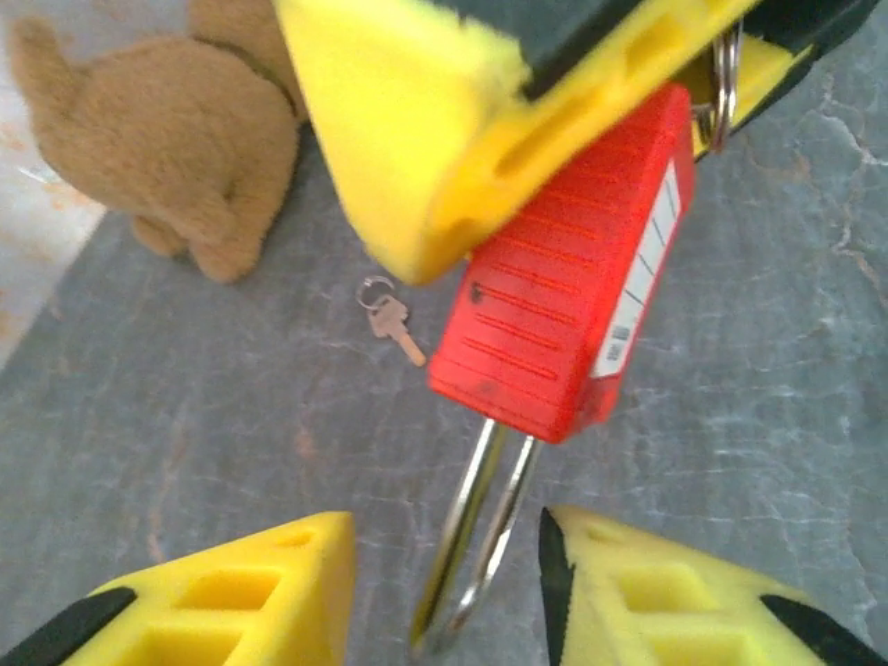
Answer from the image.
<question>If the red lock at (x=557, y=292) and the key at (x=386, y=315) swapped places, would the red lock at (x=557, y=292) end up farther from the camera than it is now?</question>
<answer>yes</answer>
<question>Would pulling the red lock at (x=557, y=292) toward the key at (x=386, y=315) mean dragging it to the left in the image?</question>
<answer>yes</answer>
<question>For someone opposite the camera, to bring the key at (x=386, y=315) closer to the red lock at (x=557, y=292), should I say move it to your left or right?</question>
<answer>left</answer>
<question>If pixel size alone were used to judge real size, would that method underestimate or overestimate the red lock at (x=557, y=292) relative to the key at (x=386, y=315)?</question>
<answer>overestimate</answer>
